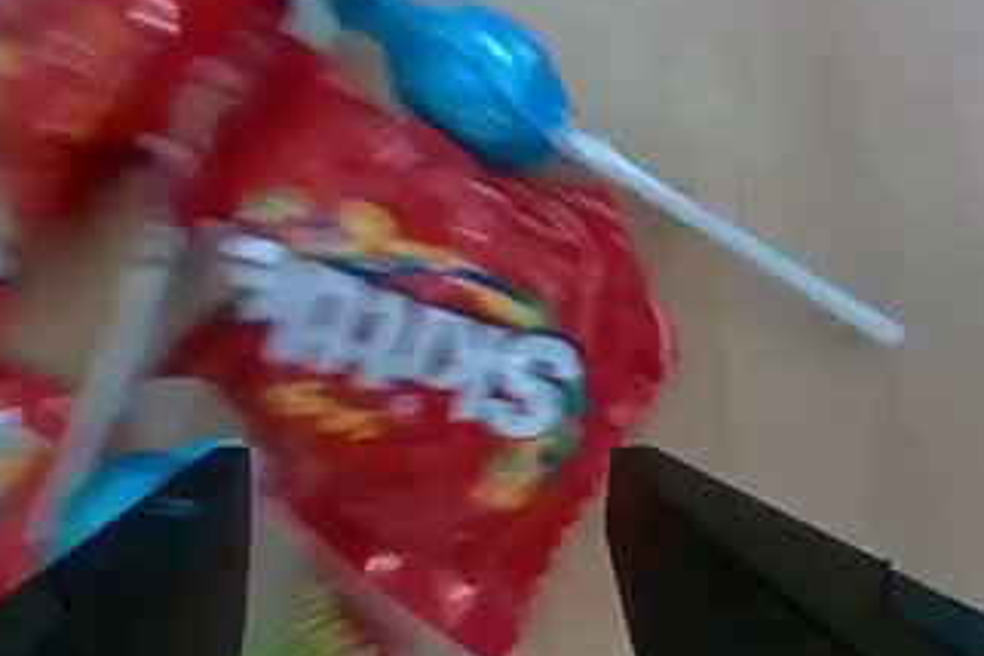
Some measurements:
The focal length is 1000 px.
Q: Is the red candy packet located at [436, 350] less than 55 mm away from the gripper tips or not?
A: Yes
